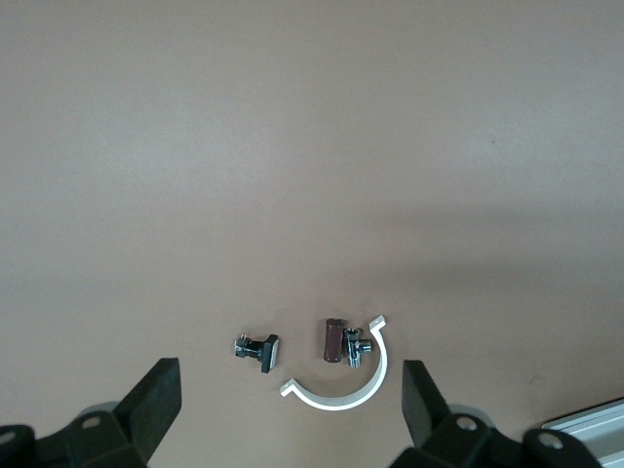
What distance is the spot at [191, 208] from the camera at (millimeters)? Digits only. 562
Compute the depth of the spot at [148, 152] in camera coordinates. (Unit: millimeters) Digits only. 549
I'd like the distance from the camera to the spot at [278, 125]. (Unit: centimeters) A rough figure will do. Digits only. 54
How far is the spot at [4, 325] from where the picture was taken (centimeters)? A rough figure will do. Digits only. 59
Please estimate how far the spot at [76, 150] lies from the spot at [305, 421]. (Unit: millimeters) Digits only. 547
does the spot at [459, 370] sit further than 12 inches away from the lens yes
